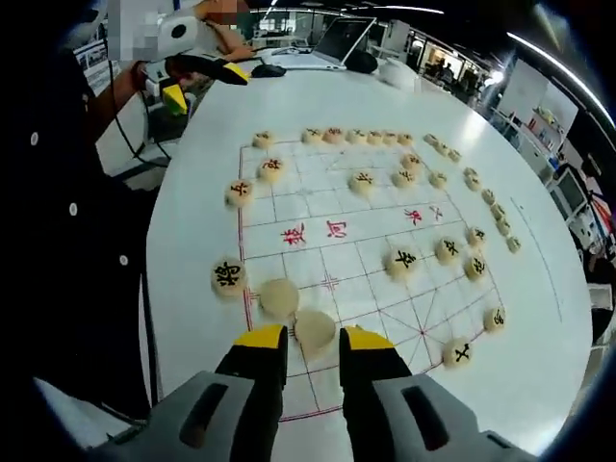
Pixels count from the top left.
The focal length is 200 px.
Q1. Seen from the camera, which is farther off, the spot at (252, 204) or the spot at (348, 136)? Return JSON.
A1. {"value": "spot at (348, 136)"}

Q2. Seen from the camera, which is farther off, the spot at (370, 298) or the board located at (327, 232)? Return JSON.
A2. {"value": "board located at (327, 232)"}

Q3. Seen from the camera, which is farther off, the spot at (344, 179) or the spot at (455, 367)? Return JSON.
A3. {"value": "spot at (344, 179)"}

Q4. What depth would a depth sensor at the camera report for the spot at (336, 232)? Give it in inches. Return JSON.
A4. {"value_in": 7}

